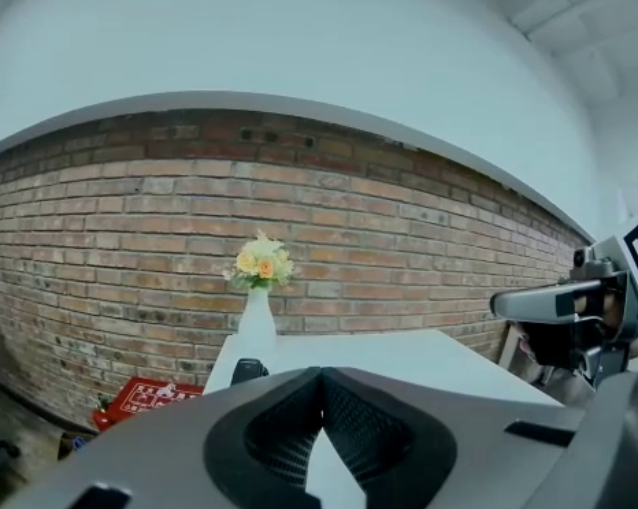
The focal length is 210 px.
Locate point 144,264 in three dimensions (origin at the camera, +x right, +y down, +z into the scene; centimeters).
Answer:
(-53.6, 2.4, 52.3)

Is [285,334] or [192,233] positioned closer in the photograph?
[192,233]

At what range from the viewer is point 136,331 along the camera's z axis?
20.62 inches

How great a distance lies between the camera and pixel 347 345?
60.2cm

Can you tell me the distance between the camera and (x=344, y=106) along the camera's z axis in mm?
477

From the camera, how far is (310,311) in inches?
25.27

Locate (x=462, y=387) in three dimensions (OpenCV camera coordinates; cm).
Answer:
(35.6, 32.5, 39.1)

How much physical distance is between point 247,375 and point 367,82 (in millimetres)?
767

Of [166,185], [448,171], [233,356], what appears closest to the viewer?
[233,356]

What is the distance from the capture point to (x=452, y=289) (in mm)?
762

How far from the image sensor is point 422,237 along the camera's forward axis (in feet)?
2.331

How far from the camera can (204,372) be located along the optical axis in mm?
580

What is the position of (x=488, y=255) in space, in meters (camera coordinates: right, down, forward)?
(0.777, -0.008, 0.798)

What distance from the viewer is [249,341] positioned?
1.560 feet

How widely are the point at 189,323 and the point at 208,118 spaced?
0.639 metres

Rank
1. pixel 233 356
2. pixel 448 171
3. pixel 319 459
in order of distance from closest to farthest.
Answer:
pixel 319 459 → pixel 233 356 → pixel 448 171

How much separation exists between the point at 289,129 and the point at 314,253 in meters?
0.394

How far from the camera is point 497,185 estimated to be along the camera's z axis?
2.562 feet

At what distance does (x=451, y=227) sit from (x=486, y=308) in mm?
478

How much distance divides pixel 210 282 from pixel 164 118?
1.776 ft

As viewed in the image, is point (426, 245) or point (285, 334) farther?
point (426, 245)

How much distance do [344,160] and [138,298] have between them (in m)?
0.791

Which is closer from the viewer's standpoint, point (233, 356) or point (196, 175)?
point (233, 356)
